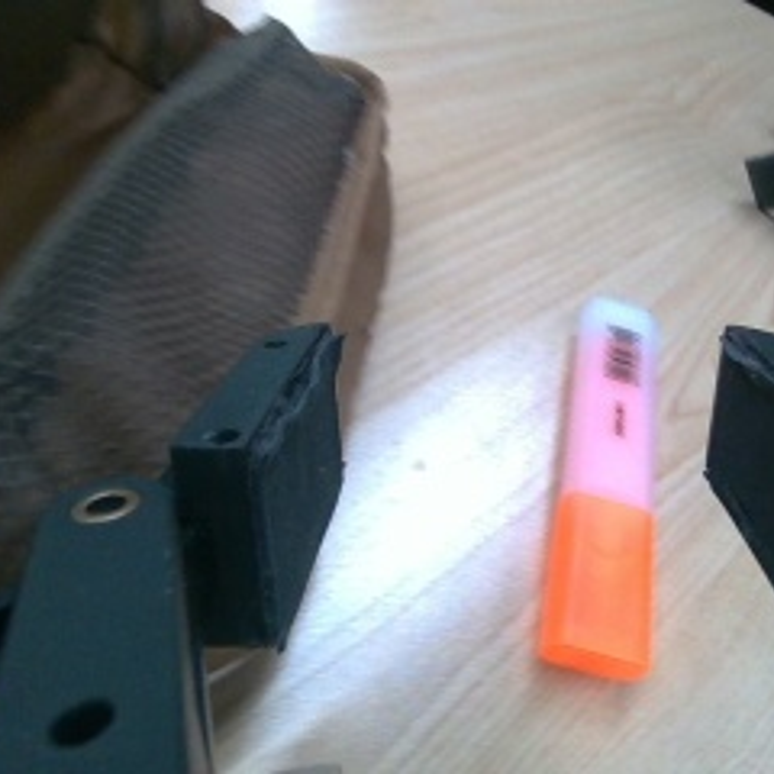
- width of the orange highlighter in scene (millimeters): 23
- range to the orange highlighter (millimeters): 164
